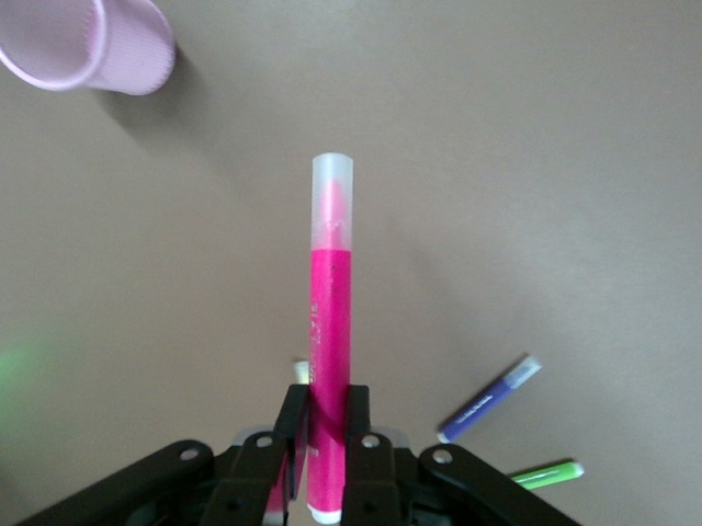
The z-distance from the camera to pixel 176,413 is 49.5 cm.
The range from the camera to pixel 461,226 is 38.9 cm.
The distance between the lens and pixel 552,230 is 38.1 cm.
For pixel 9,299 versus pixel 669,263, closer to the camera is pixel 669,263.
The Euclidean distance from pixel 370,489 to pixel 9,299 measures 54.2 cm.
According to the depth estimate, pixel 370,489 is 9.1 cm from the camera.
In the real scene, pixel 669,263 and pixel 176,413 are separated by 53.5 cm, point to point.
